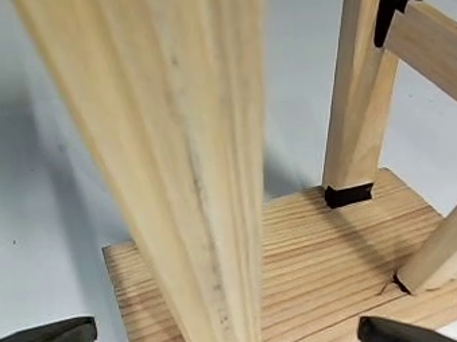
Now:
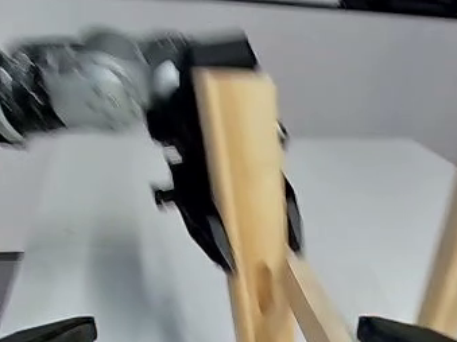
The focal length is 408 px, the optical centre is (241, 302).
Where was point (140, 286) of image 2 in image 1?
[36, 140]
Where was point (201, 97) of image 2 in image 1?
out of view
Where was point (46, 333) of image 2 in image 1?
on the gripper
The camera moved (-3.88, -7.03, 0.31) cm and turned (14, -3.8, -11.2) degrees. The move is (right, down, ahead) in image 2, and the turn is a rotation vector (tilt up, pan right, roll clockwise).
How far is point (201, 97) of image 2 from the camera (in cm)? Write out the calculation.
In image 1: out of view, so can't triangulate
Estimated depth: about 19.4 cm
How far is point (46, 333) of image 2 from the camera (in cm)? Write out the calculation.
In image 1: it moves with the camera, so can't triangulate
Estimated depth: about 8.2 cm
